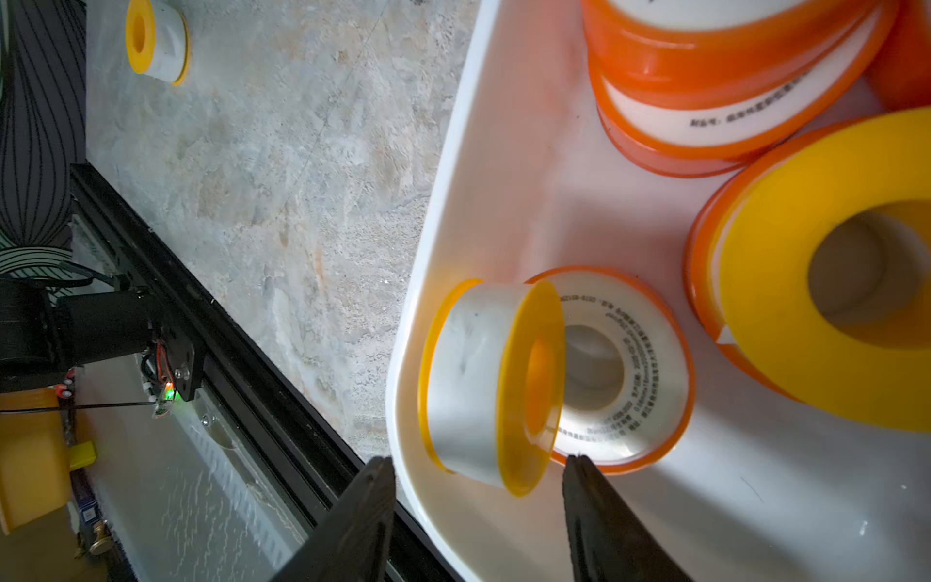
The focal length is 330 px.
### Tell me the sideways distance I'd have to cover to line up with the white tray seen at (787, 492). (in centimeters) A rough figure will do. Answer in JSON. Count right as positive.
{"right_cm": 11}

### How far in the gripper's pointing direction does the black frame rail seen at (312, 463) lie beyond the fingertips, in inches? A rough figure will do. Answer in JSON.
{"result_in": 4}

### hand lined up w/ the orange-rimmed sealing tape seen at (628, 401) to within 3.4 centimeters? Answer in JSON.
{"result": false}

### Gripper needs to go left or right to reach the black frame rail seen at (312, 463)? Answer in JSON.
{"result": "left"}

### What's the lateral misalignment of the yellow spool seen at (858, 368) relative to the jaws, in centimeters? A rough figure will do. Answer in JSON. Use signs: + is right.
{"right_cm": 8}

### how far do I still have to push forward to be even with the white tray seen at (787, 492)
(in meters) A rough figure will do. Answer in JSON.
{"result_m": 0.01}

